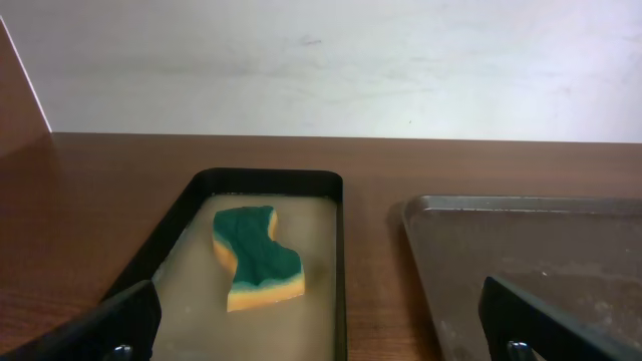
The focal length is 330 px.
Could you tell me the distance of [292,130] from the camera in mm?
627

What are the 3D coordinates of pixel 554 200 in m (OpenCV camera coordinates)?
(0.300, 0.024, 0.417)

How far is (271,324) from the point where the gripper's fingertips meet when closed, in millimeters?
196

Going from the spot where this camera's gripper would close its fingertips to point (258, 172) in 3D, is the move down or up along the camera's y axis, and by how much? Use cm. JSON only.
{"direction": "up", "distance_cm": 4.5}

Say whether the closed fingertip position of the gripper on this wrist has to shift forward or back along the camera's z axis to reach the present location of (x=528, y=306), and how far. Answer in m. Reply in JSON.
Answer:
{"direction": "back", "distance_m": 0.020}

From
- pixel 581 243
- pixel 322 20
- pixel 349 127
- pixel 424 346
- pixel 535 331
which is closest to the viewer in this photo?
pixel 535 331

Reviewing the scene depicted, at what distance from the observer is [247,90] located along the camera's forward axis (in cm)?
59.1

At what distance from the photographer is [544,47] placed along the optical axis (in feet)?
1.759

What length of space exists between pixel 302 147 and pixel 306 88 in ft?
0.353

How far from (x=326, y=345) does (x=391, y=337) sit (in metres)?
0.054

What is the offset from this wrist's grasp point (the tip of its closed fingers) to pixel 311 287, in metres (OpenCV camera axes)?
(-0.009, 0.065, 0.207)

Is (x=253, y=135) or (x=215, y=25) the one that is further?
(x=253, y=135)

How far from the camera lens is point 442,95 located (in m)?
0.582

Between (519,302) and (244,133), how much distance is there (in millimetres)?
603

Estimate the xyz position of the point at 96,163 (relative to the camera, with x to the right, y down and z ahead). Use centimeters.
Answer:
(-37.2, -2.9, 53.3)

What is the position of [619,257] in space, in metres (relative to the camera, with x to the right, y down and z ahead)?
(0.316, 0.080, 0.343)

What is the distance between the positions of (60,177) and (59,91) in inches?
8.76

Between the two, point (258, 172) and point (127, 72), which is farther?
point (127, 72)

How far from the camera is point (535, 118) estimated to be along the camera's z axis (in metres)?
0.598

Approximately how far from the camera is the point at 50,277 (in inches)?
12.57

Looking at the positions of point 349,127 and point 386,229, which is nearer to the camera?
point 386,229

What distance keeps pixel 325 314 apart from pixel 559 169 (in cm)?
46.4

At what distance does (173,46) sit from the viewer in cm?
55.9

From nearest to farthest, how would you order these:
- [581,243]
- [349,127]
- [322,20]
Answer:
[581,243], [322,20], [349,127]

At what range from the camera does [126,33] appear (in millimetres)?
552

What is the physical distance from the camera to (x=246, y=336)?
25.8 cm

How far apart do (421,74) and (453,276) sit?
1.227 ft
